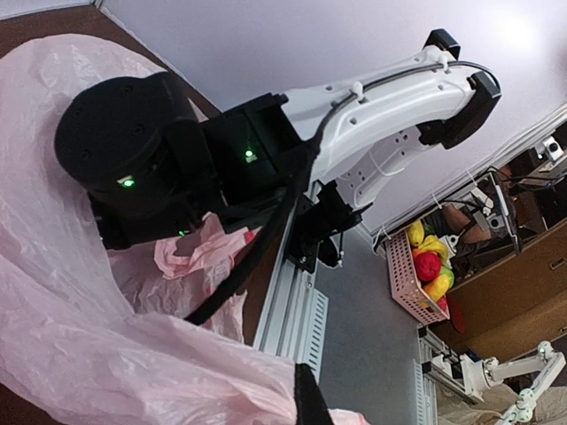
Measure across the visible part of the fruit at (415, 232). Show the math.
True size ≈ 6.1 cm
Edge pixels: (413, 223), (418, 244)
Size in the image = sqrt((418 - 413)^2 + (244 - 223)^2) = 22 px
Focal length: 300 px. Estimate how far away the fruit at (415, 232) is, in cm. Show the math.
Depth = focal length * true size / size in the image = 300 * 6.1 / 22 = 83.2 cm
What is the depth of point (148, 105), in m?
0.12
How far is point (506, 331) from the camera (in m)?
1.94
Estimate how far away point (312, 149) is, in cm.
19.1
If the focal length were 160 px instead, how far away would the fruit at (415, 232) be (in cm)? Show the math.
Depth = focal length * true size / size in the image = 160 * 6.1 / 22 = 44.4 cm
